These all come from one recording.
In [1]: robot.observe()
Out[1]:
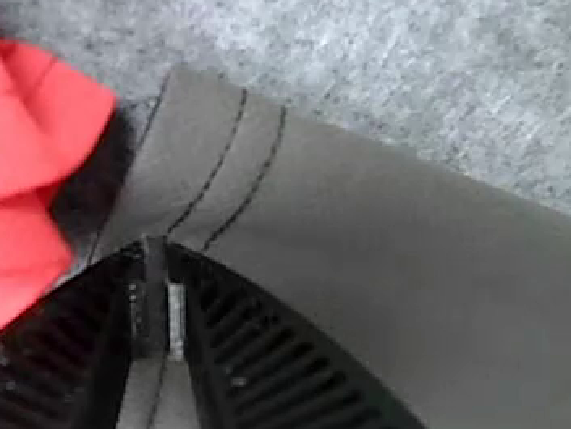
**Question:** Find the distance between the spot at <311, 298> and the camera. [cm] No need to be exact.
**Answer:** ~12 cm

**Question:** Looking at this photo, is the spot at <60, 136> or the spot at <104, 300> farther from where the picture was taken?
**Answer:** The spot at <104, 300>

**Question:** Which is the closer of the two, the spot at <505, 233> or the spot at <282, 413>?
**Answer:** The spot at <282, 413>

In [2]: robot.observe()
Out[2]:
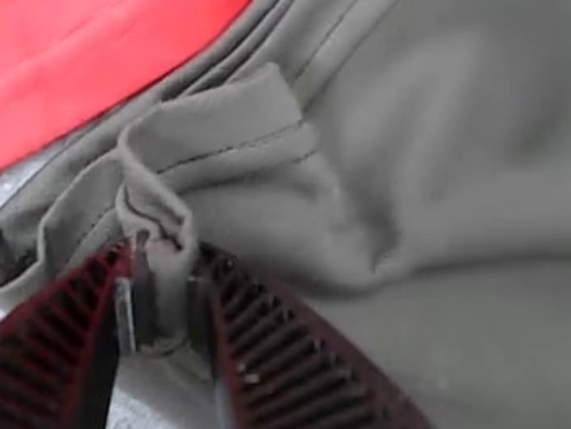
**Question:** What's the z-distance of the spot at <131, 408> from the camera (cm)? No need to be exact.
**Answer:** ~18 cm

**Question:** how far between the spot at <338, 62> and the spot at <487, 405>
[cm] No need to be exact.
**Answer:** ~8 cm

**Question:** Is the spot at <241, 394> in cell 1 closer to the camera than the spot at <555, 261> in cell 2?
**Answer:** Yes

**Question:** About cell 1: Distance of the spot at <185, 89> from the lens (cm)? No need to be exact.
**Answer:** ~11 cm

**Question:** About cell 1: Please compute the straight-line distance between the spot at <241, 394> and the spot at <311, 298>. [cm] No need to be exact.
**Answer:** ~3 cm

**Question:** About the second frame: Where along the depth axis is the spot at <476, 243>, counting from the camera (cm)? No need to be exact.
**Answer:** ~16 cm

